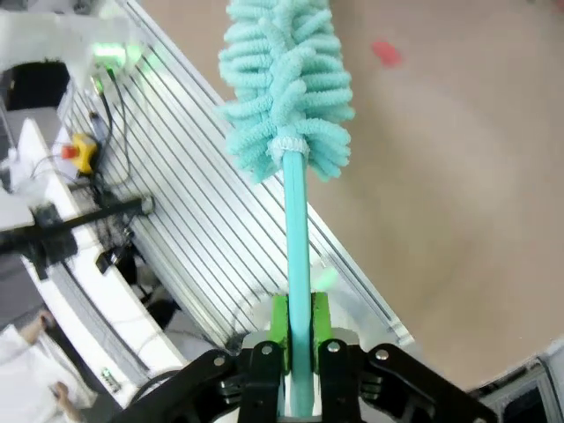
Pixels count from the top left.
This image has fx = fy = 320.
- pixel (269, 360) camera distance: 3.8 in
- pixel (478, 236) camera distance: 13.0 in
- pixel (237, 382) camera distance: 3.8 in
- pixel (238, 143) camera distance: 5.2 in
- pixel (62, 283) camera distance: 31.4 in
